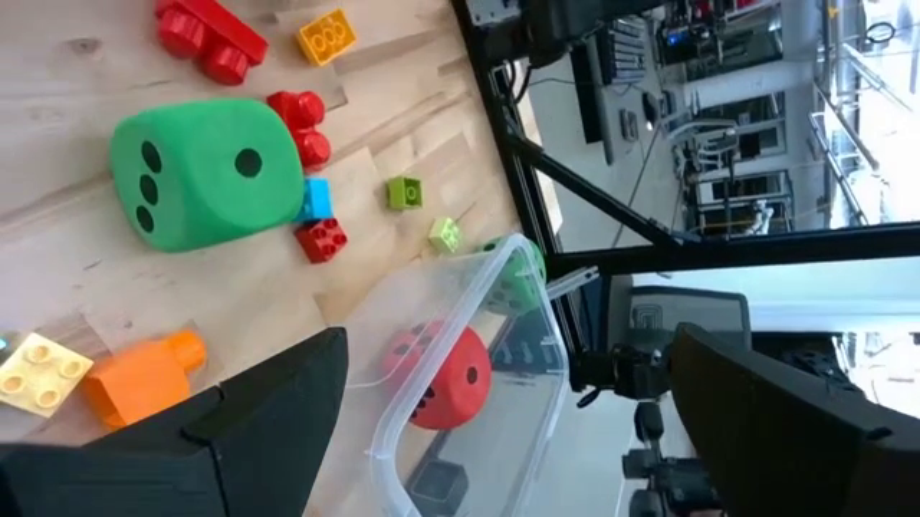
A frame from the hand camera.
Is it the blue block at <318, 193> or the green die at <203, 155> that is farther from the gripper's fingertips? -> The blue block.
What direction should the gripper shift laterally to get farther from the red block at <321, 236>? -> Right.
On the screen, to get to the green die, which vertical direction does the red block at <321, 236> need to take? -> Up.
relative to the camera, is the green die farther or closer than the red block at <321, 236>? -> Closer.
